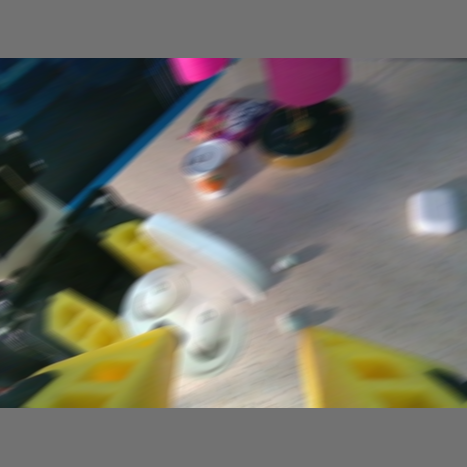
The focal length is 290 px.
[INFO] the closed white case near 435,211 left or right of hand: Right.
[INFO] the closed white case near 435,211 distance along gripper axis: 8.9 inches.
